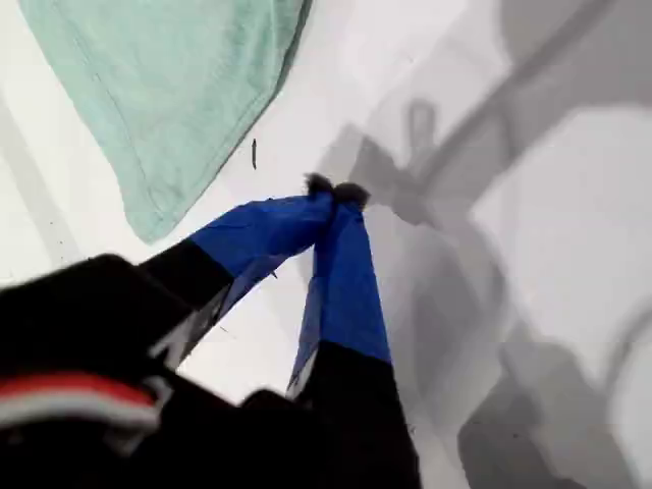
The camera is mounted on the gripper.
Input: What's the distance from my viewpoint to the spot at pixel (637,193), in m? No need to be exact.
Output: 0.13
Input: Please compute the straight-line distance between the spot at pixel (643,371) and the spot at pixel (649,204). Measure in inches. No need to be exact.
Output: 2
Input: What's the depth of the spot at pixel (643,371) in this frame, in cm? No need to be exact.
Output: 14
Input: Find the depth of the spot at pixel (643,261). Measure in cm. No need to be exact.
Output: 13
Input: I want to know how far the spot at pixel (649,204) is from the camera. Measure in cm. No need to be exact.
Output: 13
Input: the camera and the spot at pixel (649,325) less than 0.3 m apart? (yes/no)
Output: Yes.
